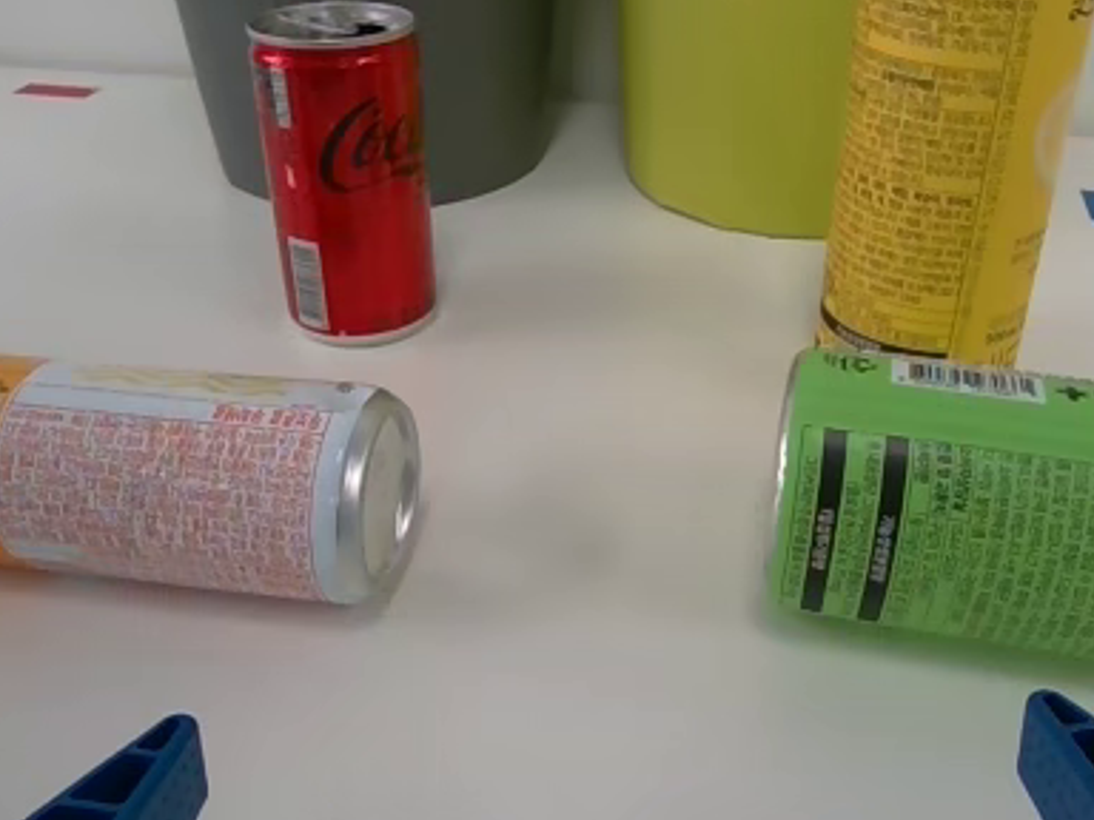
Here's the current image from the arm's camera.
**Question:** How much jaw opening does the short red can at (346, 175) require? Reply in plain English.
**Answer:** Looks like 50 mm.

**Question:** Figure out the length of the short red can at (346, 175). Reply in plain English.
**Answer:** About 110 mm.

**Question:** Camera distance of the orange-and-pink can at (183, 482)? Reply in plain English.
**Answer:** Its depth is about 249 mm.

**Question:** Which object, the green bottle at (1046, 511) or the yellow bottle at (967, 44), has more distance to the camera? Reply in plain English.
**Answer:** The yellow bottle lies farther out.

